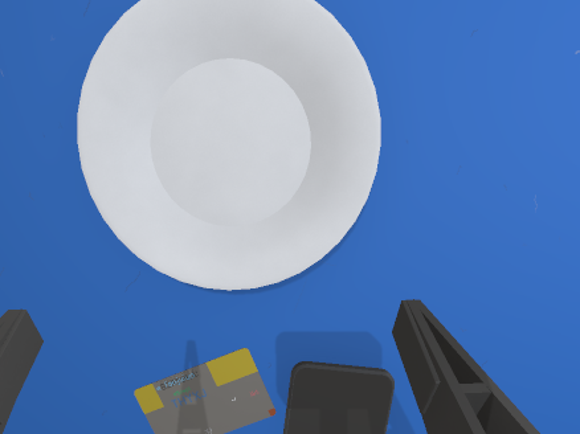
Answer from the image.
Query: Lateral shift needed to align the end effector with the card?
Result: Should be 0.9 inches to the left.
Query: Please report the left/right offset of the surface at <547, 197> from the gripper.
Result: Around 7.6 inches to the right.
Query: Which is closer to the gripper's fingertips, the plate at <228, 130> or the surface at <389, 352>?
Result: It would be the plate.
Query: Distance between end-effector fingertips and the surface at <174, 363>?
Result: roughly 7.3 inches
